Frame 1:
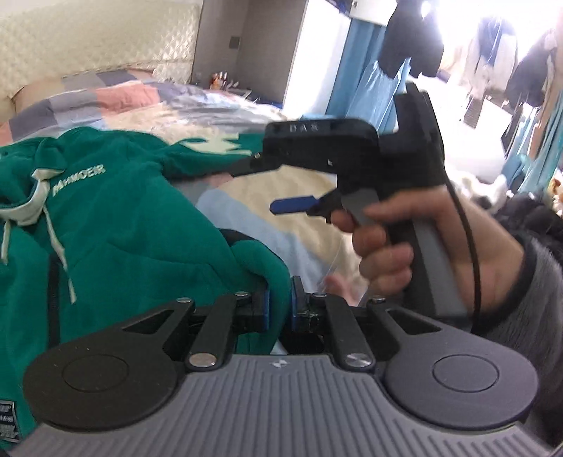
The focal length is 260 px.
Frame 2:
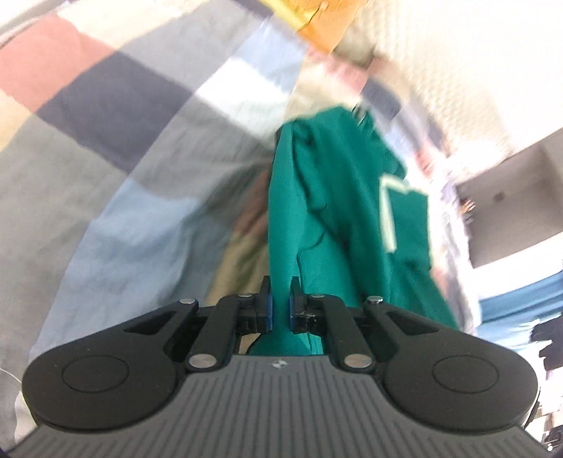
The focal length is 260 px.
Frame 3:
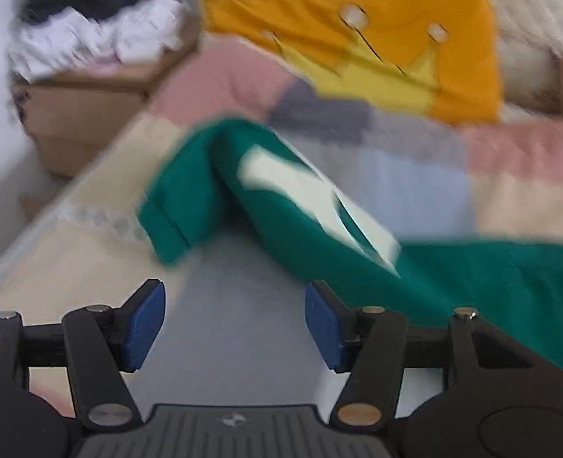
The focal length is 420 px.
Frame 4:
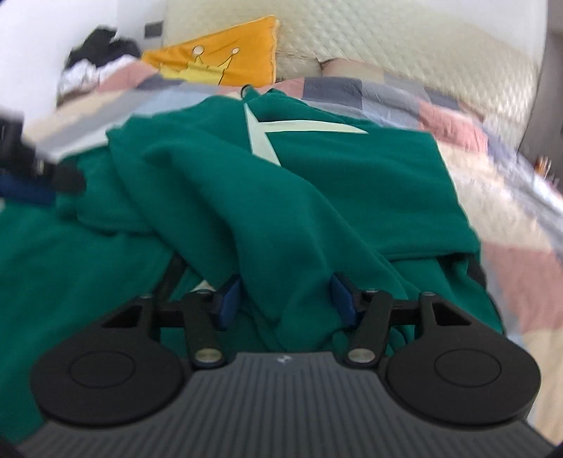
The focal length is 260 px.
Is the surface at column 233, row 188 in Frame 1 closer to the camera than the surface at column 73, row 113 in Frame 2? no
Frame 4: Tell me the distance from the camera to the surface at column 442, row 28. 0.707 metres
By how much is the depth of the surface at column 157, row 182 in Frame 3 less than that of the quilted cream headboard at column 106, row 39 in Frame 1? 0.344 metres
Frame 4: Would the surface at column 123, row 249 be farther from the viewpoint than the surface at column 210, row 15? no
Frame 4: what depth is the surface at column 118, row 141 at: 0.257 metres
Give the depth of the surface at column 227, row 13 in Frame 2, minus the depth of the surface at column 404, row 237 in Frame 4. 0.298 metres
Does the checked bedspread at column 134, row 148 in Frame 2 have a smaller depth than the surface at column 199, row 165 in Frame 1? yes
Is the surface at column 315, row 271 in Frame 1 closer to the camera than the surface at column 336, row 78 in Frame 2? yes
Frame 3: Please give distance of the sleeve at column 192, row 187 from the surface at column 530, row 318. 0.384 metres
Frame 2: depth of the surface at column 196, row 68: 0.390 metres
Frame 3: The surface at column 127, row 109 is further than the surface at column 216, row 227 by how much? 0.350 metres
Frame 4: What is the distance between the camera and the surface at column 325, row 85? 0.671 metres
